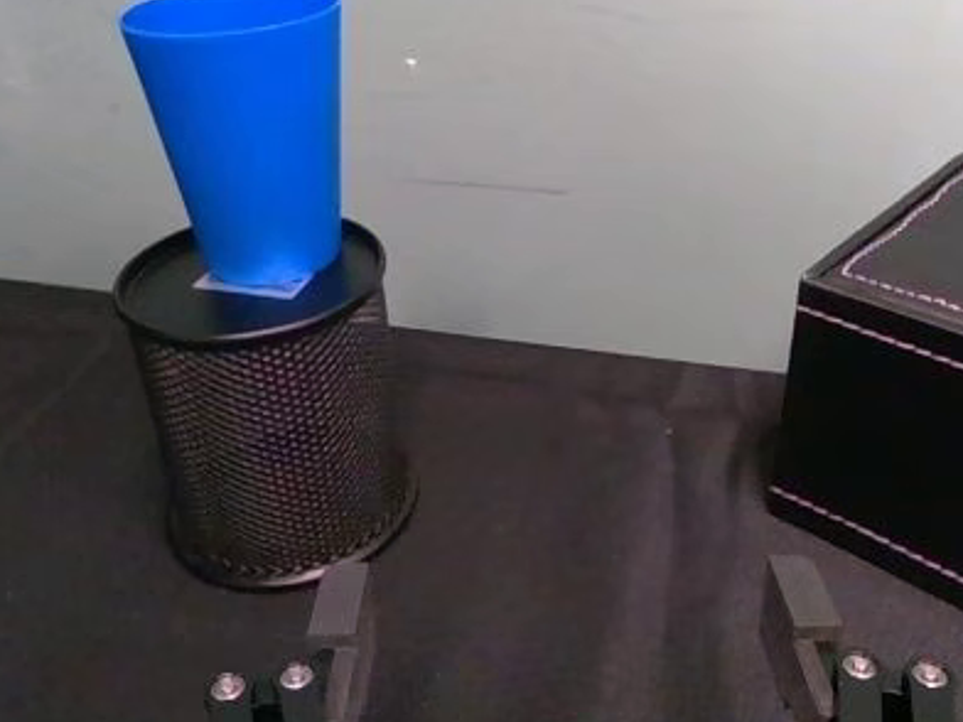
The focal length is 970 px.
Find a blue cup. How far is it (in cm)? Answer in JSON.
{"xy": [234, 60], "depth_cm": 25.5}
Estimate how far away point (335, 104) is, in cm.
28.6
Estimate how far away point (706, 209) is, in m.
0.668
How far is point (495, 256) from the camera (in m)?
0.739
